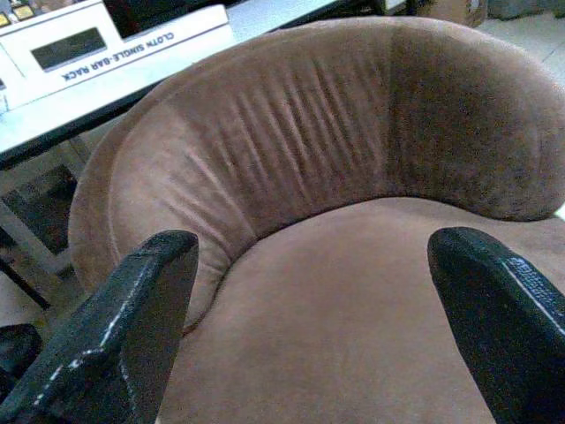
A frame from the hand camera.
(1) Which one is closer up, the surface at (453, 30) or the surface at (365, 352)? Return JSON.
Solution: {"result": "surface at (365, 352)"}
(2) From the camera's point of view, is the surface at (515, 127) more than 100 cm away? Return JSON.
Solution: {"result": false}
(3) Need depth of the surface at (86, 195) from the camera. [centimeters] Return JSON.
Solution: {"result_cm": 58.5}
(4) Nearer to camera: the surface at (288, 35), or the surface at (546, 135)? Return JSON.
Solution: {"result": "surface at (546, 135)"}
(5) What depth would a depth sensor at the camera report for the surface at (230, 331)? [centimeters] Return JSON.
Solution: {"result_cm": 60.7}
